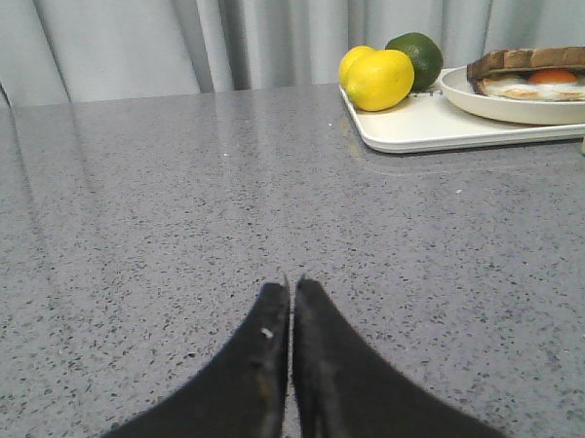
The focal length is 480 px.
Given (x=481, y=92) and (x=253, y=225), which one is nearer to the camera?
(x=253, y=225)

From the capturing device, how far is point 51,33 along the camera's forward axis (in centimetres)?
65.1

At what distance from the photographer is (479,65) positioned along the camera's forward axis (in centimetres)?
49.4

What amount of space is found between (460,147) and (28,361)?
0.34 meters

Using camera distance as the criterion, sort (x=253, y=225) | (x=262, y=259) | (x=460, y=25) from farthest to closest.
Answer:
(x=460, y=25) → (x=253, y=225) → (x=262, y=259)

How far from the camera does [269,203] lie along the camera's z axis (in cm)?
34.4

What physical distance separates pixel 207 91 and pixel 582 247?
1.858 feet

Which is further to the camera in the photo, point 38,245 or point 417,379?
point 38,245

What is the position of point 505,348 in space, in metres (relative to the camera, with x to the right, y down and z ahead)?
(0.088, 0.054, 0.202)

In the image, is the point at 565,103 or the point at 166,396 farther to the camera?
the point at 565,103

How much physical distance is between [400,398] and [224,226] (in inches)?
10.13

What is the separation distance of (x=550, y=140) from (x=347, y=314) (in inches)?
11.30

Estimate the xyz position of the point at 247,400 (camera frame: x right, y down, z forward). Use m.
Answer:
(-0.007, 0.026, 0.070)

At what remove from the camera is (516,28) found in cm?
69.1

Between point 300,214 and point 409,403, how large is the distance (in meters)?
0.26

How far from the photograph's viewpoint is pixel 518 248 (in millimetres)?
266

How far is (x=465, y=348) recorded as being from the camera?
20.4cm

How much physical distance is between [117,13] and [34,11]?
10.9 centimetres

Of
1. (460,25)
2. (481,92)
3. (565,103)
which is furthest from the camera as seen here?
(460,25)

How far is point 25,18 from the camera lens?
0.63 meters

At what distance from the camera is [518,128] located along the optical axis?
0.44 metres

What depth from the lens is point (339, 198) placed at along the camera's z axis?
1.120 ft

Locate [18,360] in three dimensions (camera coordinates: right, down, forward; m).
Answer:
(-0.125, 0.065, 0.221)
